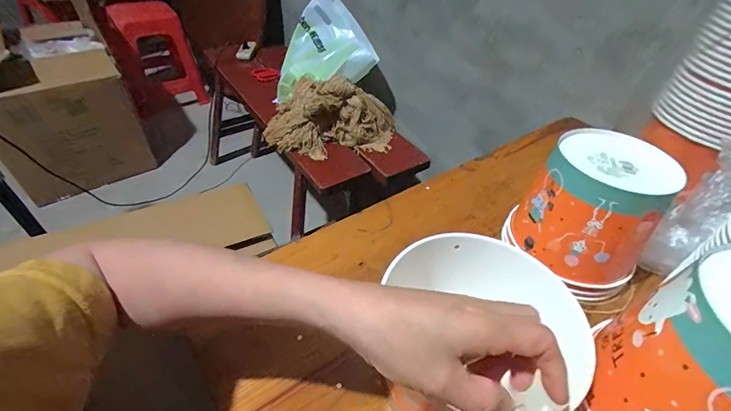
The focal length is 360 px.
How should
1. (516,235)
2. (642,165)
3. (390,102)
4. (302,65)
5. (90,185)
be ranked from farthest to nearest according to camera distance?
(90,185)
(390,102)
(302,65)
(516,235)
(642,165)

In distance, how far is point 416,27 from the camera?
3.578ft

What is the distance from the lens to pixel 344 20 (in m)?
1.14

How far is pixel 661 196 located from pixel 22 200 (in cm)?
176.6

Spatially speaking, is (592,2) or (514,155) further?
(592,2)

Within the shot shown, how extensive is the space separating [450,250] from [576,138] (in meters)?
0.23

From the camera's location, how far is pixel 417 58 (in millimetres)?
1128

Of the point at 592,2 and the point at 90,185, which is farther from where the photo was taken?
the point at 90,185

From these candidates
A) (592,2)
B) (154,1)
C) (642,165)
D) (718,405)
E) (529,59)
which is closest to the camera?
(718,405)

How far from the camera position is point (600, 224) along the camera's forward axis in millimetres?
387

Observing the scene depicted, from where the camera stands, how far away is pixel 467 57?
99.1cm

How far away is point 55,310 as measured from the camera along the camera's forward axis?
0.22 meters

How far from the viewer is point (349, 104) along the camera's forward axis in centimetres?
97.2

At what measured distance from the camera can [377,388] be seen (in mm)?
369

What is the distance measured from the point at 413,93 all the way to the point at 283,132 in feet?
1.49

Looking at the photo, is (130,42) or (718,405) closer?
(718,405)

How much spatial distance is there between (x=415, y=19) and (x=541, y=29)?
0.38 meters

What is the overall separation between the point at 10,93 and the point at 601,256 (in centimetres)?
164.2

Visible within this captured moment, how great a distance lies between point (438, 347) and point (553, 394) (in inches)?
3.31

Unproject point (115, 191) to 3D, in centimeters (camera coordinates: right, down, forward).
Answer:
(-109.2, -6.2, 157.2)

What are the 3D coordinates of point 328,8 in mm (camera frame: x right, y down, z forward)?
(-116, -616, 1127)

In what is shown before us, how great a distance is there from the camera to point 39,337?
0.681 ft

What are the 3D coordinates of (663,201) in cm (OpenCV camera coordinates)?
(30.5, -0.4, 36.7)
